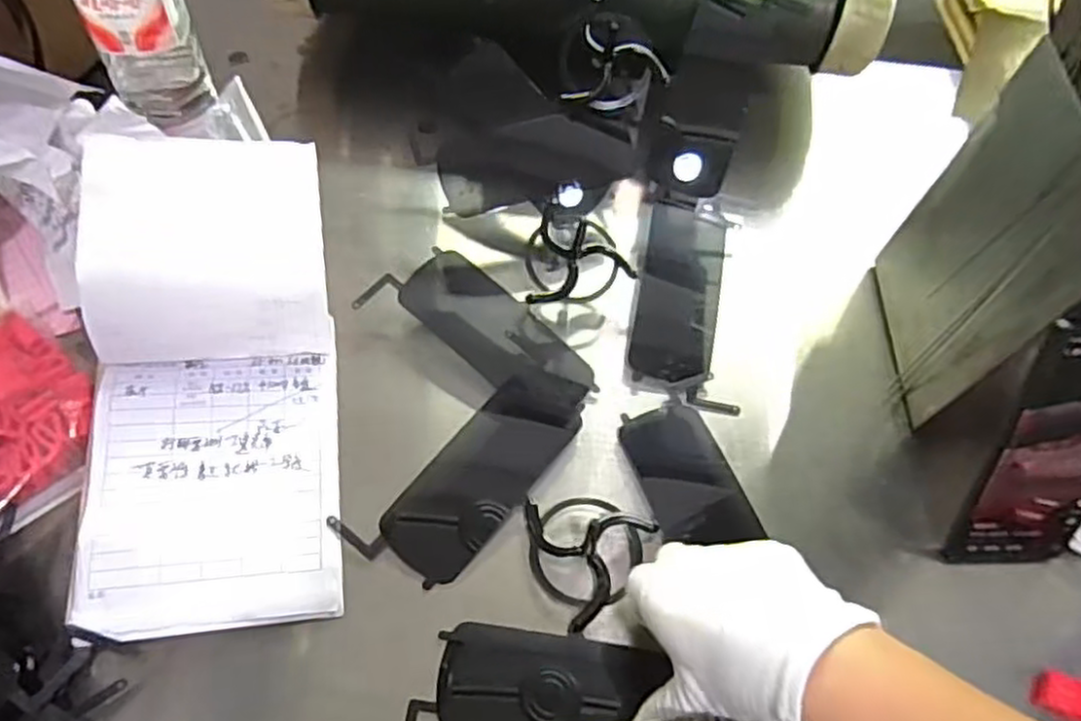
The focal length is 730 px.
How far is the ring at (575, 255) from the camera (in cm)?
52.4
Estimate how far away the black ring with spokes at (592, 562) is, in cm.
45.3
